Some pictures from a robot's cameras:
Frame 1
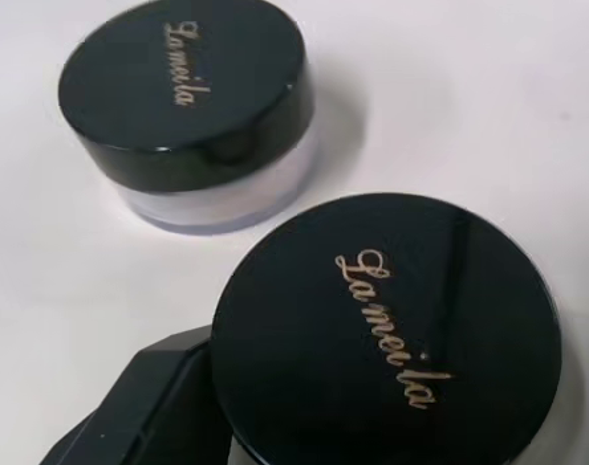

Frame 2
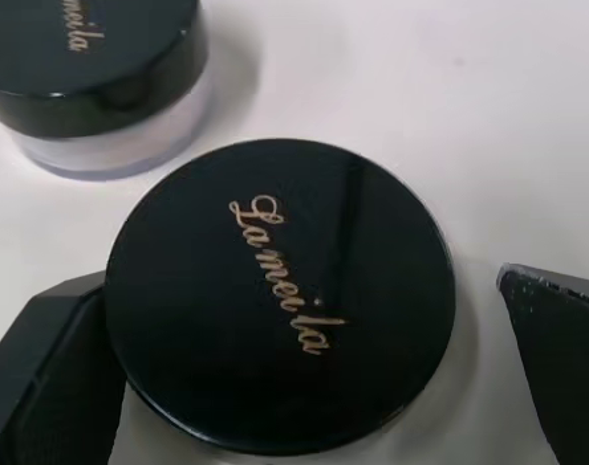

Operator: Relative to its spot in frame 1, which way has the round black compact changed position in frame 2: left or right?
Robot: left
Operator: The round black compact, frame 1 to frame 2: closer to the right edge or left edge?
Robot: left edge
